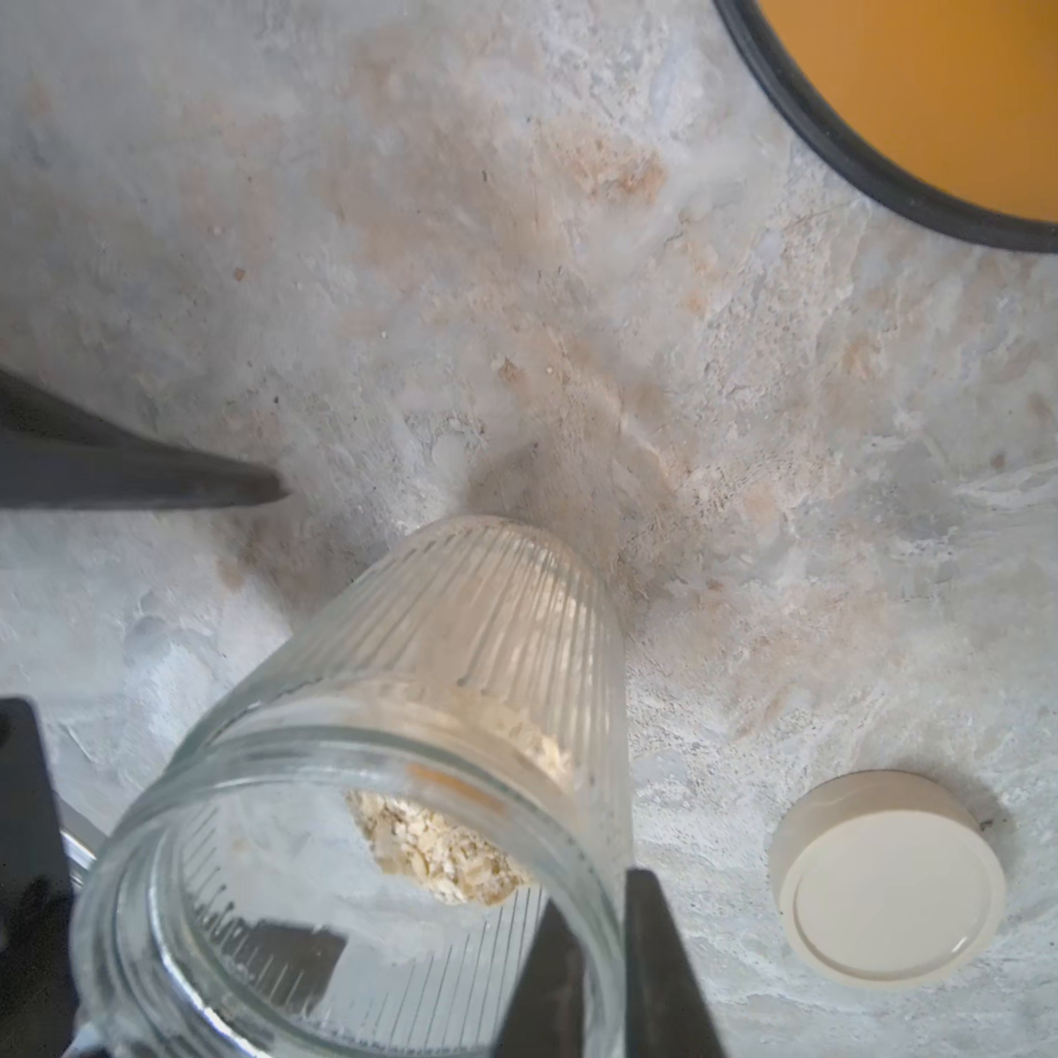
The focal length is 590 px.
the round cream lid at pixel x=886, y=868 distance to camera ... 21.8 cm.
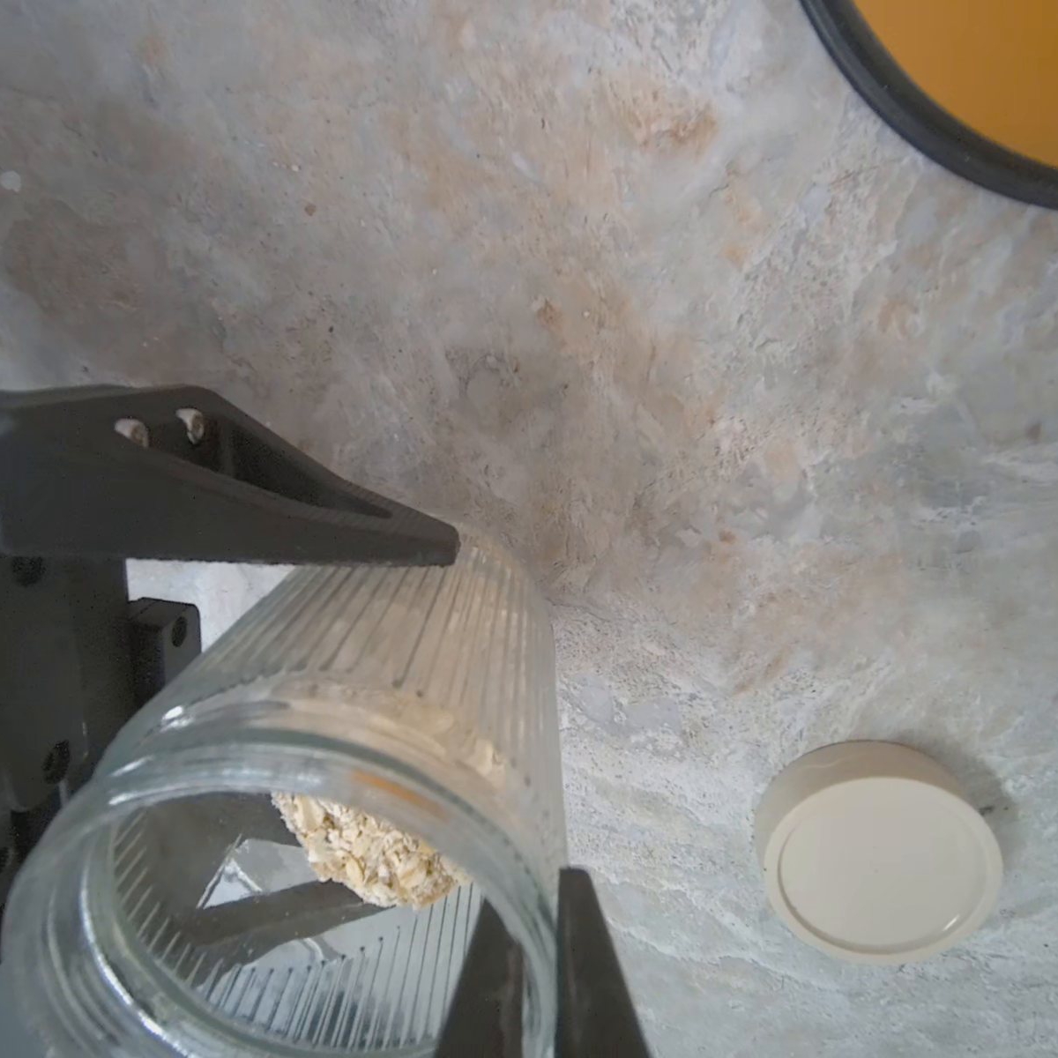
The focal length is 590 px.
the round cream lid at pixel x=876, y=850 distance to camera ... 22.0 cm.
